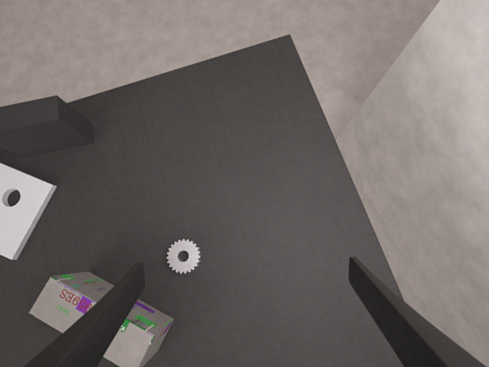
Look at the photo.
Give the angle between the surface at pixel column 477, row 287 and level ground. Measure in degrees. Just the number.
90
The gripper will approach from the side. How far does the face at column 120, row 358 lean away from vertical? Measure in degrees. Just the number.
90
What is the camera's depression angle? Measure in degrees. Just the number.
77
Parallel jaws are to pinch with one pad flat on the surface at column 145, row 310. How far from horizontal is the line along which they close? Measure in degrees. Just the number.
0
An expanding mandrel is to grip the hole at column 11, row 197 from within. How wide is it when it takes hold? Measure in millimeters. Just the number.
24
